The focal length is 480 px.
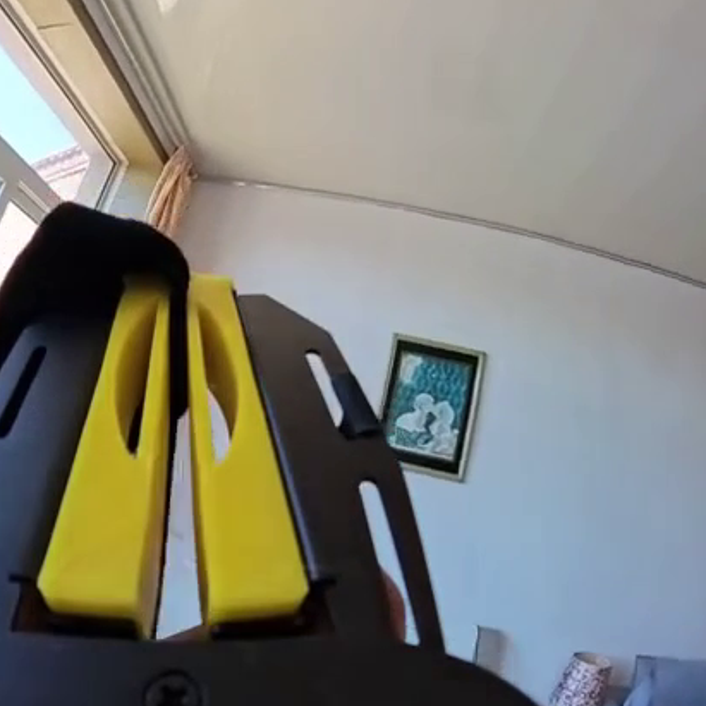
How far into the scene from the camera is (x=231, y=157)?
110.70 inches

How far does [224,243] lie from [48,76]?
4.734 feet

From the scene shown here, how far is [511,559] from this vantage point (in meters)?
2.514

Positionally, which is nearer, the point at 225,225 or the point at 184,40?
the point at 184,40

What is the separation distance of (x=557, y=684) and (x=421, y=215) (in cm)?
283.8

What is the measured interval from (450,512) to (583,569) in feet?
2.866

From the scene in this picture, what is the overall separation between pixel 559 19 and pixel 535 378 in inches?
71.77

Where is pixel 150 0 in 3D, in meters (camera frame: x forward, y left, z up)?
(1.731, 0.814, 1.657)

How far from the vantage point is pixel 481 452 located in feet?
8.705

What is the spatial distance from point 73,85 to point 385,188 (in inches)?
75.51

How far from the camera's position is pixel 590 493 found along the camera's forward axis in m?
2.619

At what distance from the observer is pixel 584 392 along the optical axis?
276.7cm

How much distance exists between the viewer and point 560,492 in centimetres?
261.7

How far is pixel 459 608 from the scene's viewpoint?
2431mm

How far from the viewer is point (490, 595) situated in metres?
2.458

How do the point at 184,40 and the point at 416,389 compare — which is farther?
the point at 416,389

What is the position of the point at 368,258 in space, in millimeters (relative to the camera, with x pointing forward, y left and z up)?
(2910, -107, 559)

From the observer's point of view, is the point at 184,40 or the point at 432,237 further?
the point at 432,237

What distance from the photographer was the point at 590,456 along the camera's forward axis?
8.774 ft

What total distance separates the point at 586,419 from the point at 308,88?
92.13 inches

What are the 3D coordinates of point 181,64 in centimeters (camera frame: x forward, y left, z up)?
(211.5, 79.7, 151.4)
